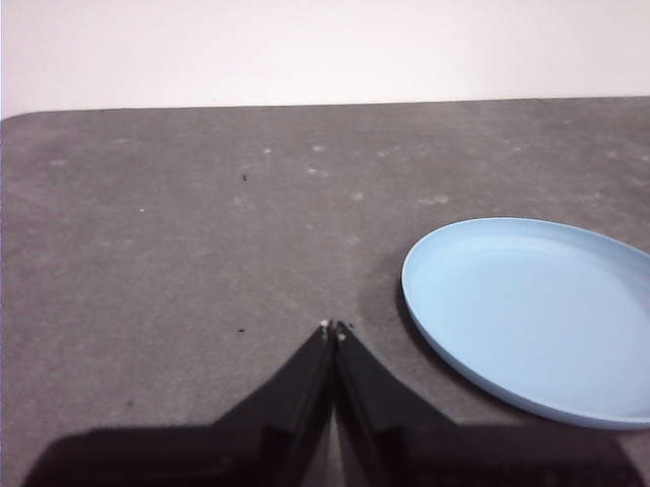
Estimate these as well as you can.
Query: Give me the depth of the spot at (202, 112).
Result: 697 mm
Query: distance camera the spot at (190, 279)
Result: 345 mm
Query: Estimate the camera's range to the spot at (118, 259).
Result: 364 mm
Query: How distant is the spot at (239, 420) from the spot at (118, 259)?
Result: 323 mm
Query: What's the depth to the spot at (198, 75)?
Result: 702 mm
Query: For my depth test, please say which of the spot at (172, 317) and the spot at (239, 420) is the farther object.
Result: the spot at (172, 317)
